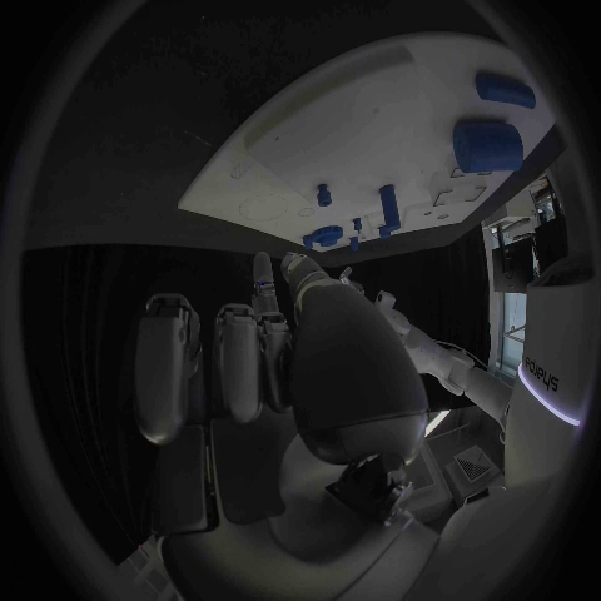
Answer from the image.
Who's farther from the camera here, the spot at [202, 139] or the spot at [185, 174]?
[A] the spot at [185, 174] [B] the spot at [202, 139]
[A]
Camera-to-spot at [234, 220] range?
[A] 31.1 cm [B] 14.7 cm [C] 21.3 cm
[C]
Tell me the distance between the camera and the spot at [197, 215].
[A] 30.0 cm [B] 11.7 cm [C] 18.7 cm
[C]
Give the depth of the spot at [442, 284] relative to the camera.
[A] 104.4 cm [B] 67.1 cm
[A]
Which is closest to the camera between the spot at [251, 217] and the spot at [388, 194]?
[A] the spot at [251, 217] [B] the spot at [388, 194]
[B]
